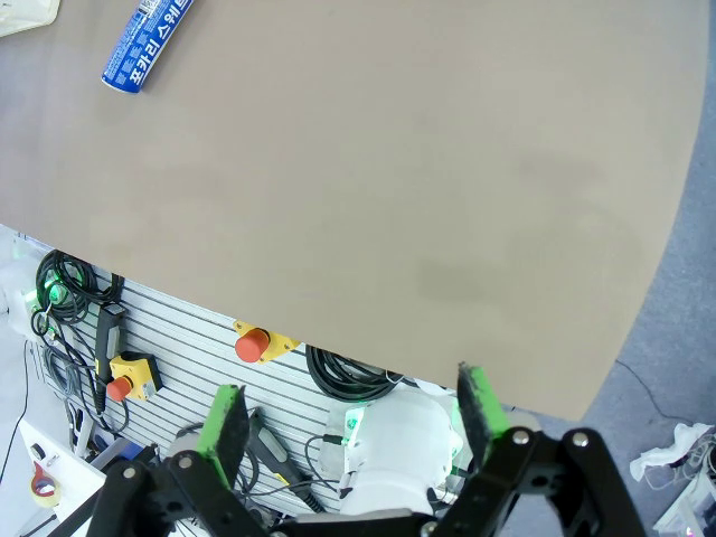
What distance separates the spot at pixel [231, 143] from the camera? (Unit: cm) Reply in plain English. It's about 38.2 centimeters away.
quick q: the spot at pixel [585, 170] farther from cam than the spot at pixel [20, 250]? Nope
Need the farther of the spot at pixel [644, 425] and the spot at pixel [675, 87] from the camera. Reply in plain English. It would be the spot at pixel [644, 425].
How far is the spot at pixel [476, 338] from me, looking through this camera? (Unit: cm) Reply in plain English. I'd estimate 39.1 centimeters.
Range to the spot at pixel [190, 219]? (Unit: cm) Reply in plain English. That's 41.9 centimeters.
